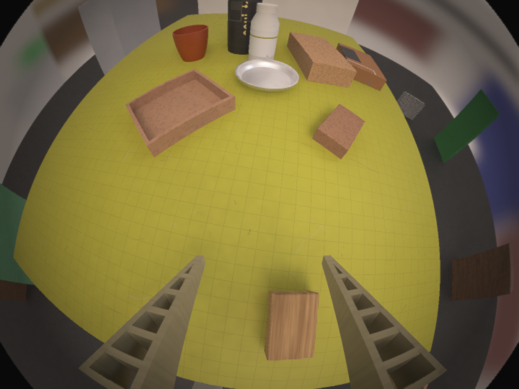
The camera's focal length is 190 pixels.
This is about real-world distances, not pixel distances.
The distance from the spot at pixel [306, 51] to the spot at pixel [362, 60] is 6in.
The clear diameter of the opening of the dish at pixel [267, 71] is 3in.
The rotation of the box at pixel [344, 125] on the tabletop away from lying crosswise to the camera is 51°.
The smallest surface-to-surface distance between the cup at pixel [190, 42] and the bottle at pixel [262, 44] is 3in.
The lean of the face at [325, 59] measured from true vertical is 90°.
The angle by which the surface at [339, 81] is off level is 90°.
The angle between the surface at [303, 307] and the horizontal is 0°.
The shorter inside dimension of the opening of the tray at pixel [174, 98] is 3in.
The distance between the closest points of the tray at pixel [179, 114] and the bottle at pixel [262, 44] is 4in.
